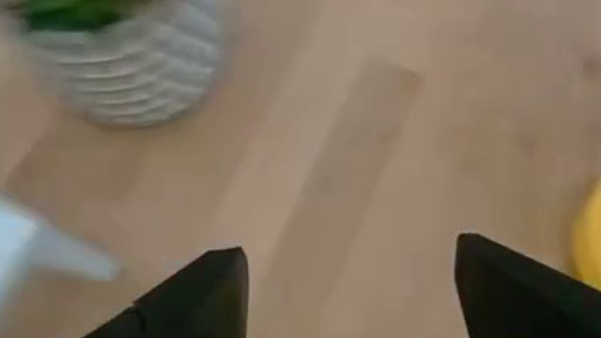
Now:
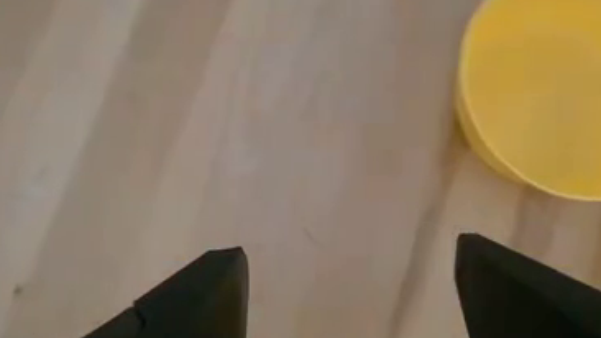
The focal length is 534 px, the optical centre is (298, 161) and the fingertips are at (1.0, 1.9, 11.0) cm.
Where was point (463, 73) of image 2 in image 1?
[590, 229]
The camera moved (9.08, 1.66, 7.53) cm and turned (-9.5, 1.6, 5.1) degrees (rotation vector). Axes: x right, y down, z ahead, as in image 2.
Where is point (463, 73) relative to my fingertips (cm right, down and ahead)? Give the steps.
Match in image 1: (590, 229)
Lens distortion: small
Without the rotation = (590, 229) rotated by (9.5, -1.6, -5.1) degrees = (571, 115)
Disparity in x = 571 - 463 = 108 px
Pixels from centre = 571 - 298 = 273 px
Depth = (focal length · move right - pixels from centre · move ahead) / disparity = (534 · 9.08 - 273 · 7.53) / 108 = (4848.72 - 2055.69) / 108 = 2793.03 / 108 = 25.9 cm
Right of the camera = (x - centre x) · depth / focal length = (463 - 298) · 25.9 / 534 = 8.0 cm
Down from the camera = (y - centre y) · depth / focal length = (73 - 161) · 25.9 / 534 = -4.3 cm
From the fingertips = (right, down, depth) - fingertips = (8.0, -4.3, 25.9) - (1.0, 1.9, 11.0) = (7.0, -6.2, 14.9) cm
Between the fingers? no
